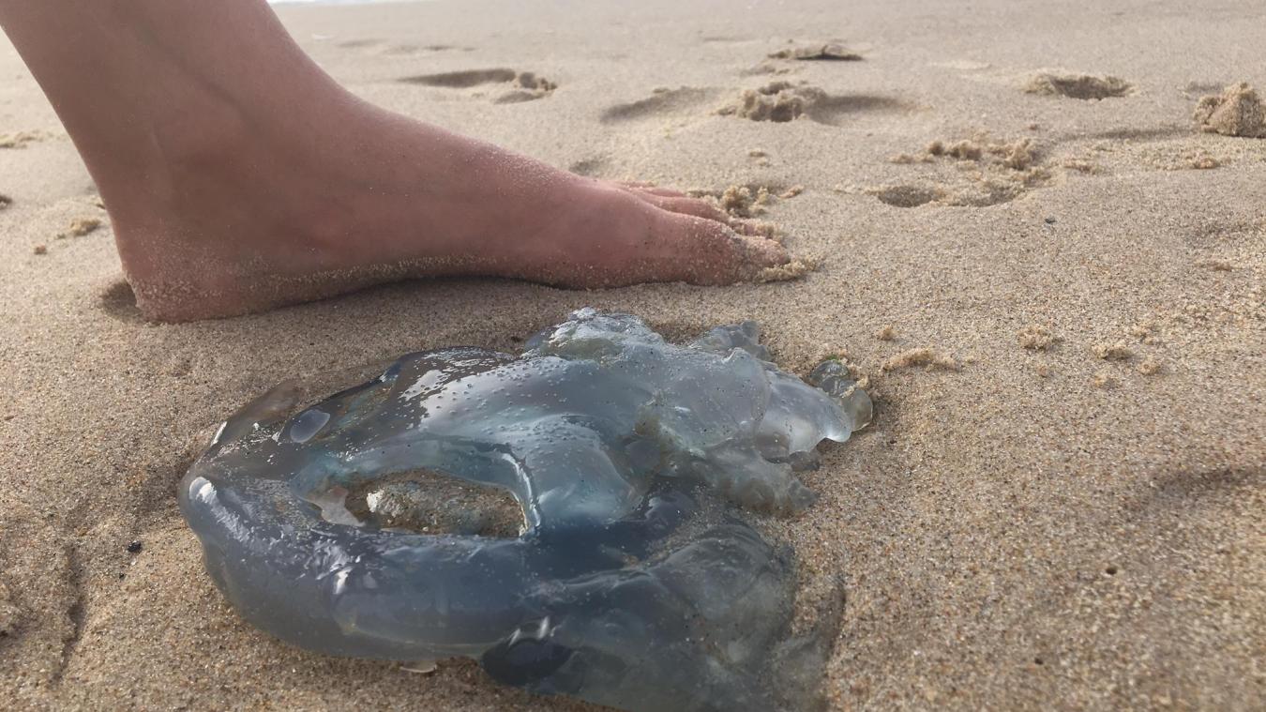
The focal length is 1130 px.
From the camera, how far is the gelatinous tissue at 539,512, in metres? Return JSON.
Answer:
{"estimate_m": 0.327}
